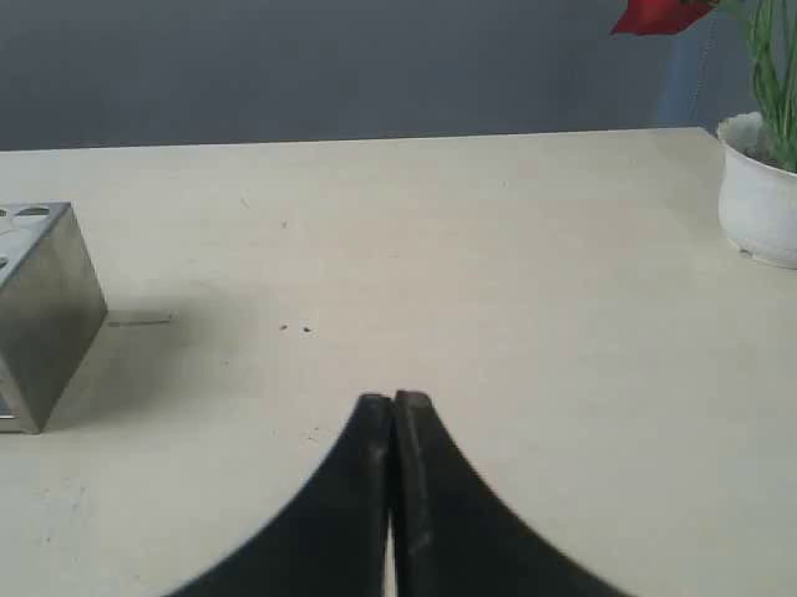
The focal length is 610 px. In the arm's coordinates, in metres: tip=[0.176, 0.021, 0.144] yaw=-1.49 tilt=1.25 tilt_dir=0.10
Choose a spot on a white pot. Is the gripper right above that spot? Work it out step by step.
White pot: at (760, 187)
Where the gripper would land: below the image
Gap right in the image ≈ 0.258 m
Gap up in the image ≈ 0.308 m
Image right, in the arm's axes = (cos(yaw), sin(yaw)) = (cos(-1.49), sin(-1.49)) = (0.081, -0.997)
Image up, in the arm's axes = (-sin(yaw), cos(yaw)) = (0.997, 0.081)
Move = gap right · image right + gap up · image up = 0.258 · (0.081, -0.997) + 0.308 · (0.997, 0.081) = (0.328, -0.232) m
New position = tip + move = (0.176, 0.021) + (0.328, -0.232) = (0.504, -0.211) m
Distance to move = √(0.328² + (-0.232)²) = 0.402 m
Lined up (within 0.02 m)? 0.402 ≥ 0.02, so no
